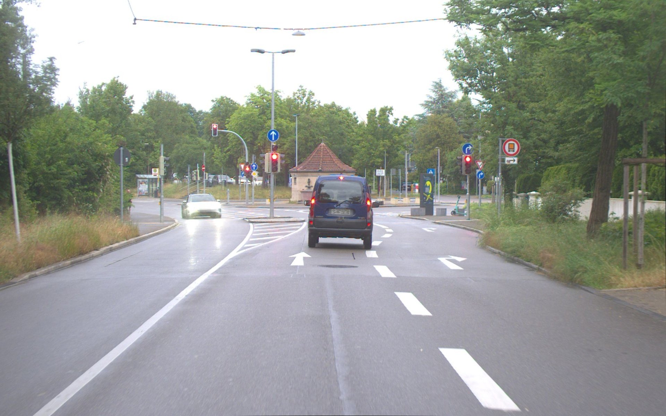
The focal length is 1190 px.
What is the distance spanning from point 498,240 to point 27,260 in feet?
43.5

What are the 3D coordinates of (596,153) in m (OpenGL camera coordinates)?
(8.74, 1.67, -39.16)

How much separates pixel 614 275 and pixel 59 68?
11260 millimetres

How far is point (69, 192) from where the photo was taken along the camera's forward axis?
167 feet

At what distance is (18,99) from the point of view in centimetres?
2205

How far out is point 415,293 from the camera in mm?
16859

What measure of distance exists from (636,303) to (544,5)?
23.8 ft

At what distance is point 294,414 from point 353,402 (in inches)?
23.7

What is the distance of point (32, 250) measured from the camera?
21.1 meters

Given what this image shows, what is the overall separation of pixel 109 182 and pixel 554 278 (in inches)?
1389

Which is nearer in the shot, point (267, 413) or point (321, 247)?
point (267, 413)

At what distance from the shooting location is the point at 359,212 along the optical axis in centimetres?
2886

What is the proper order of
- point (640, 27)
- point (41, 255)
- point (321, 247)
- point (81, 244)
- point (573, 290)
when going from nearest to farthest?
point (573, 290), point (41, 255), point (640, 27), point (81, 244), point (321, 247)

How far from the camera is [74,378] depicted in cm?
936

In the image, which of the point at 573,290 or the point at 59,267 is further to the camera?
the point at 59,267

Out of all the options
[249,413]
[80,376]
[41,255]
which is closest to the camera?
[249,413]

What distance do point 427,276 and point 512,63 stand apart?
3540 centimetres

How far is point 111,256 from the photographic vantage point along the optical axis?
26283 mm

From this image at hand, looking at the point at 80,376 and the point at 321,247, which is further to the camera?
the point at 321,247

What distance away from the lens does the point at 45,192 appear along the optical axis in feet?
163

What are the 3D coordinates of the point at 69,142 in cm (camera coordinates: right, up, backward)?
(-1106, 257, -5032)

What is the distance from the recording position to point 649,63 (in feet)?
76.2

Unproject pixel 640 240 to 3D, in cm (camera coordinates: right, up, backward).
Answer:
(555, -65, -2134)
